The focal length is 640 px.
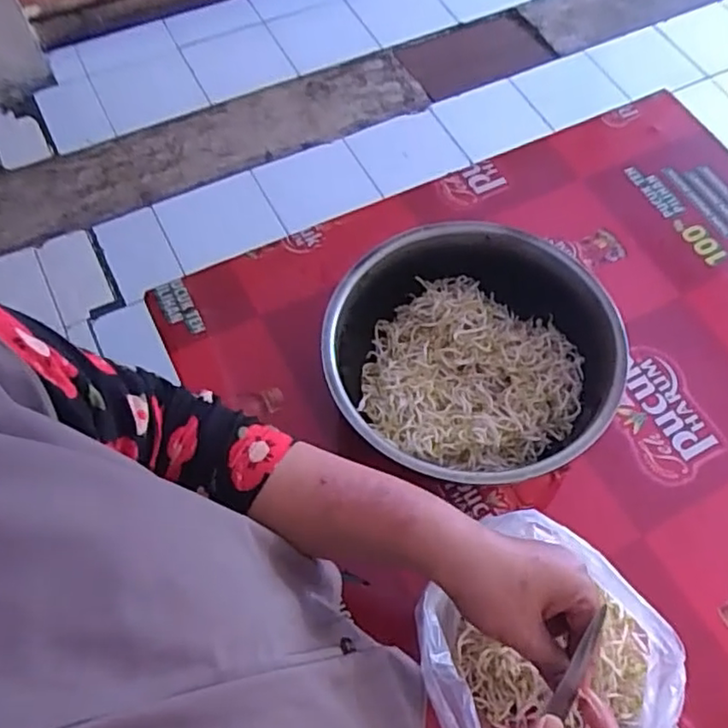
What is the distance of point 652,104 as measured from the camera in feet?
3.017

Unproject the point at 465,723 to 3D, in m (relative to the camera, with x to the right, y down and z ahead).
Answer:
(0.081, 0.287, 0.485)

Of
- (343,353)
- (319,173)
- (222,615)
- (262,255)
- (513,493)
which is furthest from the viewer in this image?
(319,173)

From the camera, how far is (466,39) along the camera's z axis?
219.0cm

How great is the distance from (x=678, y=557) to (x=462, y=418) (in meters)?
0.262

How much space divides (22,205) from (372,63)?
1.112 metres

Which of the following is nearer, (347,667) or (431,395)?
(347,667)

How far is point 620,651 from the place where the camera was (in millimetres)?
532

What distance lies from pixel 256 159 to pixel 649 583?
5.402 ft

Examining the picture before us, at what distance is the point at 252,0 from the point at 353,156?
0.733 metres

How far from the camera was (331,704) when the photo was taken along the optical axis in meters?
0.309

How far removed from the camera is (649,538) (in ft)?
2.058

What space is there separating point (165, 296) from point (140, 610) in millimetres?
607

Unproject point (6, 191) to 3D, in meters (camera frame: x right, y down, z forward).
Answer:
(-0.985, -0.470, 1.910)

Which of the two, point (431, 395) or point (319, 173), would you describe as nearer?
point (431, 395)

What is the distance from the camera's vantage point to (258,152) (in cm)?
190.7

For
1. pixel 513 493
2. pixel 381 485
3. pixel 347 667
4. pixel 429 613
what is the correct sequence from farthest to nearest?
pixel 513 493
pixel 429 613
pixel 381 485
pixel 347 667

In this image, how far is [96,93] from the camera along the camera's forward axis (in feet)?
7.047

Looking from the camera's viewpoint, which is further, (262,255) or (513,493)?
(262,255)

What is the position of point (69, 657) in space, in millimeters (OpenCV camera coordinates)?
(-96, 96, 210)

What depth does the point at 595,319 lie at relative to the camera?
0.687 m

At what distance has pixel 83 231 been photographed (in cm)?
180.3

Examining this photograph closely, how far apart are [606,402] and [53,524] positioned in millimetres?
490
